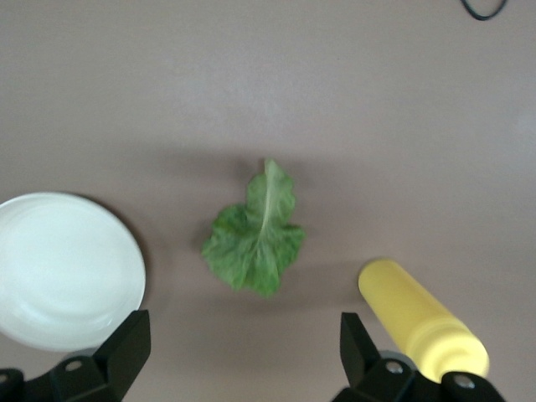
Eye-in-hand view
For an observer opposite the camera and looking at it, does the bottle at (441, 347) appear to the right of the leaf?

No.

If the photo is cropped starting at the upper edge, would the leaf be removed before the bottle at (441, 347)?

Yes.

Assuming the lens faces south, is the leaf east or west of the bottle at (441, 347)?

East.

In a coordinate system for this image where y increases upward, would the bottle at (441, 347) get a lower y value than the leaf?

Yes.

